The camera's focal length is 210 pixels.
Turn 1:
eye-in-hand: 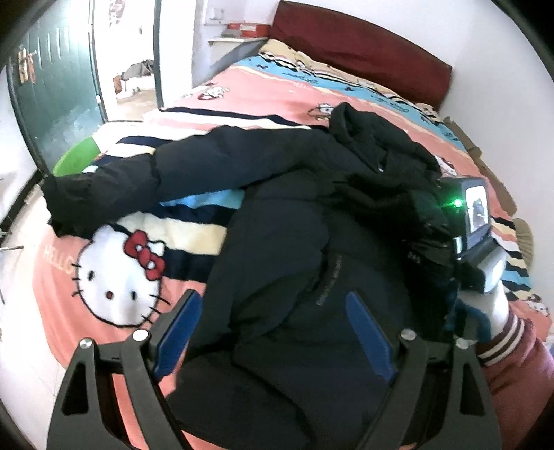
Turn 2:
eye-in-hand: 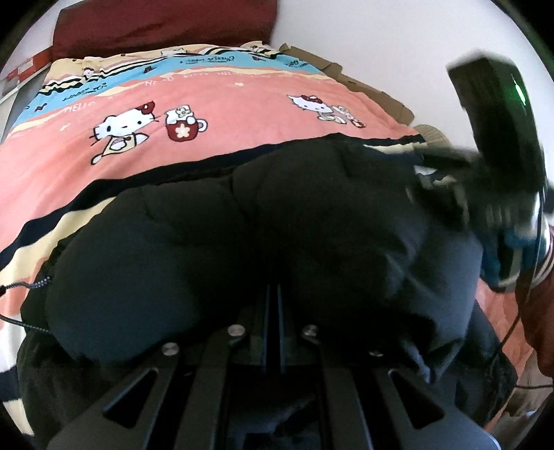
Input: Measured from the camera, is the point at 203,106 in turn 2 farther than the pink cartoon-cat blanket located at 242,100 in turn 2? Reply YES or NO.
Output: NO.
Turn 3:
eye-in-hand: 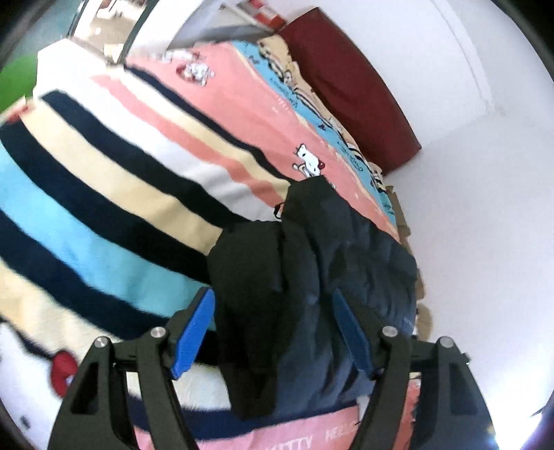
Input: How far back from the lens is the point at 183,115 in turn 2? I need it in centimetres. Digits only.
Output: 37.2
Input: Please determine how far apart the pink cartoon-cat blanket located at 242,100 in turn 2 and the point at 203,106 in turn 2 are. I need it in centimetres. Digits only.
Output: 11.6
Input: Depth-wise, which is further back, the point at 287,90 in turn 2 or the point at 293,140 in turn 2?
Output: point at 287,90 in turn 2
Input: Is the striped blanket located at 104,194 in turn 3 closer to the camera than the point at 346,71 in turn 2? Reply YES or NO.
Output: YES.
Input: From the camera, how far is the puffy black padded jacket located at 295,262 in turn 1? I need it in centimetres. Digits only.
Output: 21.2
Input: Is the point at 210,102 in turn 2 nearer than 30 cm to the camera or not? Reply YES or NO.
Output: NO.
